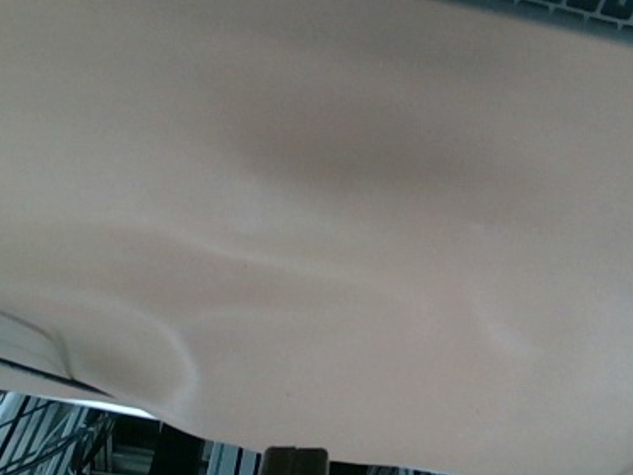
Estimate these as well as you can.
The distance from the camera to the point at (229, 251) comes out to 0.49 m.
Taking depth into account, the point at (369, 61) and the point at (229, 251) are 0.18 m apart.
The distance of the point at (60, 365) from the point at (421, 306) is about 0.33 m.
In camera coordinates, the point at (421, 306) has a depth of 0.51 m.
